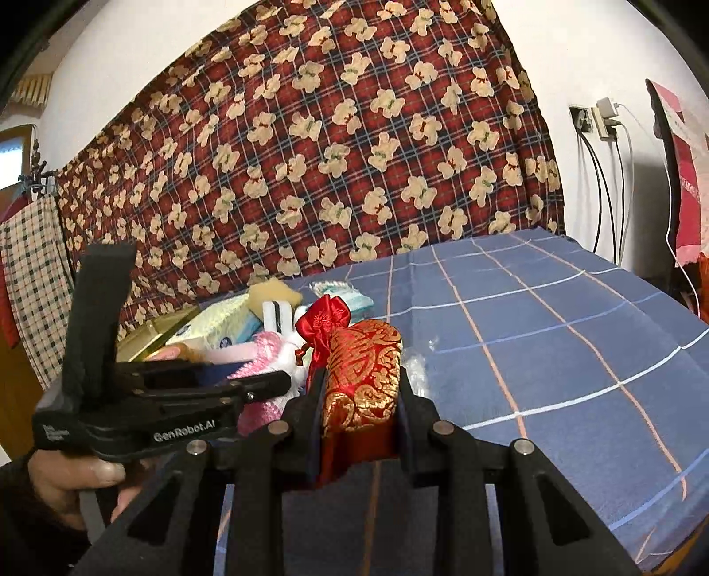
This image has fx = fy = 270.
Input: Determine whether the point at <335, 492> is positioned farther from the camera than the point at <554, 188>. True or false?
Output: false
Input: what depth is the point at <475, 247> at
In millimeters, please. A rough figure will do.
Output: 482 millimetres
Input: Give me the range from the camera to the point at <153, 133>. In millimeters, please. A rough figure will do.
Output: 483 millimetres
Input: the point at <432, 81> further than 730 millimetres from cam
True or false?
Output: false
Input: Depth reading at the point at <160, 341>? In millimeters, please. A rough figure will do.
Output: 322 millimetres
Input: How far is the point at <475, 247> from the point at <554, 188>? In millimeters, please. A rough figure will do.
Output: 250 millimetres
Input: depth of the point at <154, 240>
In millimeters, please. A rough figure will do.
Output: 601 millimetres
